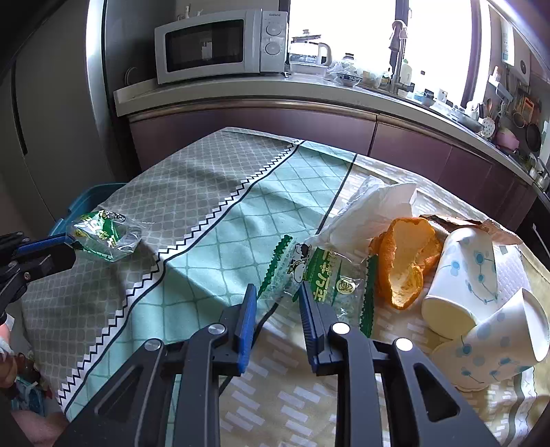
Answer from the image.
Can you tell if the spot at column 217, row 205 is closer to the camera than the spot at column 113, row 165?
(1) Yes (2) No
(1)
How much distance separates the camera from the spot at column 204, row 293?
(1) 0.13 m (2) 0.06 m
(1)
What's the camera depth reading for the spot at column 104, row 196?
(1) 0.33 m (2) 0.70 m (3) 0.15 m (4) 0.07 m
(1)
I want to know how far the spot at column 147, row 160 is from the camera.
(1) 1.90 m (2) 1.01 m (3) 0.54 m
(3)
Along the viewing direction, how far away is the spot at column 109, row 164?
(1) 0.44 m (2) 0.24 m (3) 0.13 m
(1)
What is the distance between the spot at column 109, row 164 and the spot at column 104, row 196, measured point to point?
(1) 0.21 m (2) 0.43 m
(1)
Let me know the depth of the spot at column 378, row 112.
(1) 0.99 m (2) 0.46 m
(2)
